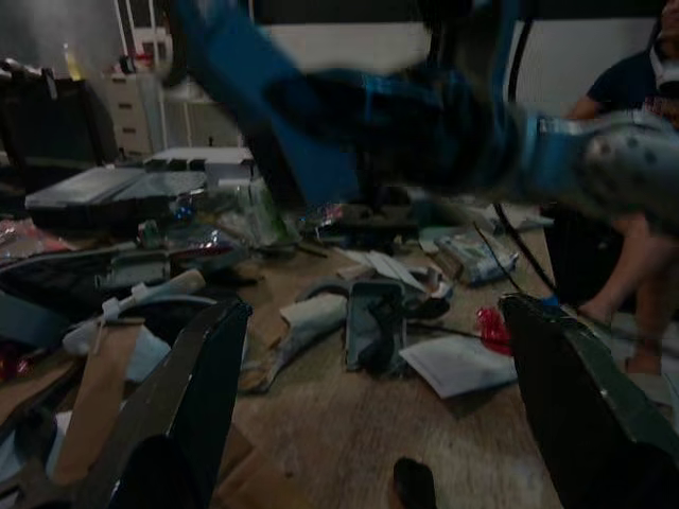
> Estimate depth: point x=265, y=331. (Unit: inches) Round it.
Roughly 14 inches
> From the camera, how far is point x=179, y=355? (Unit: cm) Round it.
Roughly 8 centimeters
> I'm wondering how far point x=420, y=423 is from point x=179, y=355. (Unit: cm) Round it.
Roughly 23 centimeters
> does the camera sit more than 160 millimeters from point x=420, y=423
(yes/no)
Yes
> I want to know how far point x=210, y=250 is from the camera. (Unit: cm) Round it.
Roughly 40 centimeters
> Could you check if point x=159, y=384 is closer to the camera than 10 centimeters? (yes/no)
Yes
